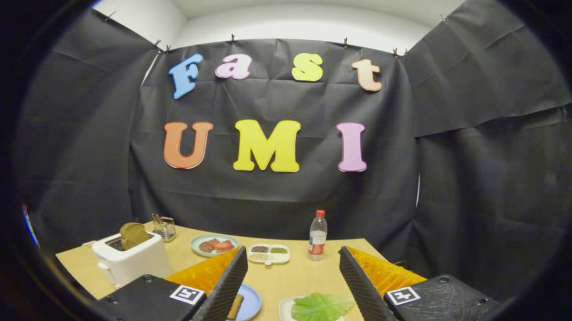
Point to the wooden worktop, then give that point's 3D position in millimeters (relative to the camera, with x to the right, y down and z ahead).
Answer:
[308,280], at (61, 438, 493)

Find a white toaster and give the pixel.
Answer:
[133, 260]

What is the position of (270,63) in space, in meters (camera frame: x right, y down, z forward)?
(-0.111, -0.710, 1.071)

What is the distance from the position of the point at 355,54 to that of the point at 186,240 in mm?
1603

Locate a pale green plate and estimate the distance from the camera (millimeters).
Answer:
(214, 245), 675 millimeters

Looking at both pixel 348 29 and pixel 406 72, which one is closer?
pixel 406 72

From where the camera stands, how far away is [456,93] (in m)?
0.607

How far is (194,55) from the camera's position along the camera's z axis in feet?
3.594

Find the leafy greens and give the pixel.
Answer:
(322, 308)

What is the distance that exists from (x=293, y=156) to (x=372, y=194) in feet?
1.679

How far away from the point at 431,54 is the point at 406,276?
51.73 inches

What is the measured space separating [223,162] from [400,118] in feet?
3.534

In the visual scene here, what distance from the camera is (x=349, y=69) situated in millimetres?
1059

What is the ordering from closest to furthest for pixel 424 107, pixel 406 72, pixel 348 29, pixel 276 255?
pixel 276 255
pixel 424 107
pixel 406 72
pixel 348 29

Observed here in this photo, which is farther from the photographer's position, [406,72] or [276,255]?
[406,72]

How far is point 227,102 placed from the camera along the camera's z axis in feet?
3.465

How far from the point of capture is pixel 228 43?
43.27 inches

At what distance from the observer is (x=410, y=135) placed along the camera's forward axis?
96.9cm

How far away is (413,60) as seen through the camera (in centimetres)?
89.8

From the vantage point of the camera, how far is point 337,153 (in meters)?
1.019

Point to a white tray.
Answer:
(286,314)

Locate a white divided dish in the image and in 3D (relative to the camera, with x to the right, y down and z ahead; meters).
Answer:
(269, 253), at (-0.072, 0.414, 0.663)

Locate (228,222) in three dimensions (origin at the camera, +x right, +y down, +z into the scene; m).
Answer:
(-0.322, 0.382, 0.968)
